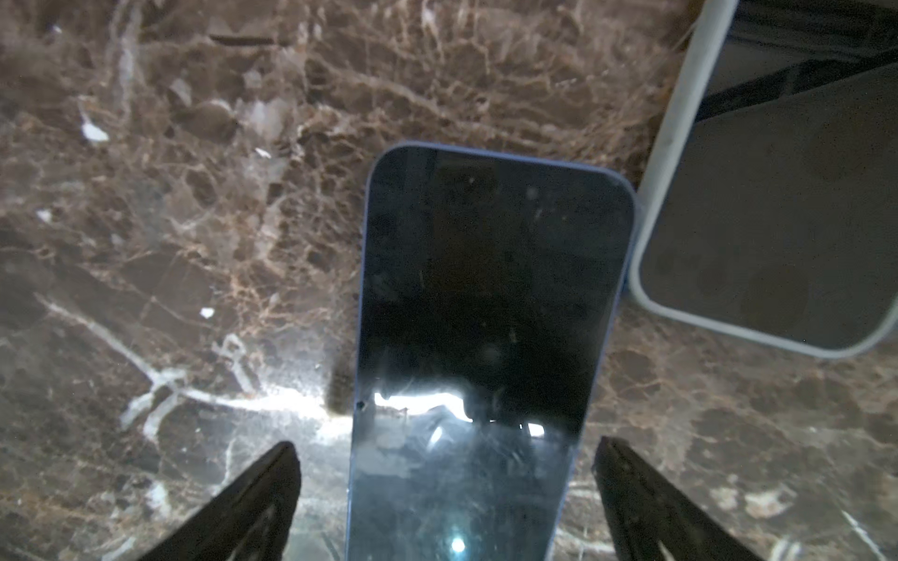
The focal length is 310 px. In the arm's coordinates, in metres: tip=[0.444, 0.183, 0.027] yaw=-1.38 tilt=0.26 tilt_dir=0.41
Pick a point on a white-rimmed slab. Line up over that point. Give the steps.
White-rimmed slab: at (777, 218)
Where the gripper would land: (446, 443)
Gap right in the image ≈ 0.087 m
Gap up in the image ≈ 0.067 m
Image right, in the arm's axes = (cos(yaw), sin(yaw)) = (cos(-1.38), sin(-1.38)) = (0.190, -0.982)
Image up, in the arm's axes = (-sin(yaw), cos(yaw)) = (0.982, 0.190)
Move = gap right × image right + gap up × image up = 0.087 × (0.190, -0.982) + 0.067 × (0.982, 0.190) = (0.082, -0.073) m
Goal = tip + move = (0.444, 0.183) + (0.082, -0.073) = (0.526, 0.110) m
Distance to move = √(0.082² + (-0.073)²) = 0.110 m
Already lined up (within 0.02 m)? 0.110 ≥ 0.02, so no
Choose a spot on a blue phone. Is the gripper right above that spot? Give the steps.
Blue phone: at (486, 301)
Where the gripper would land: (446, 443)
Gap right in the image ≈ 0.012 m
Gap up in the image ≈ 0.045 m
Image right, in the arm's axes = (cos(yaw), sin(yaw)) = (cos(-1.38), sin(-1.38)) = (0.190, -0.982)
Image up, in the arm's axes = (-sin(yaw), cos(yaw)) = (0.982, 0.190)
Move = gap right × image right + gap up × image up = 0.012 × (0.190, -0.982) + 0.045 × (0.982, 0.190) = (0.046, -0.003) m
Goal = tip + move = (0.444, 0.183) + (0.046, -0.003) = (0.490, 0.180) m
Distance to move = √(0.046² + (-0.003)²) = 0.046 m
Lined up (within 0.02 m)? 0.046 ≥ 0.02, so no
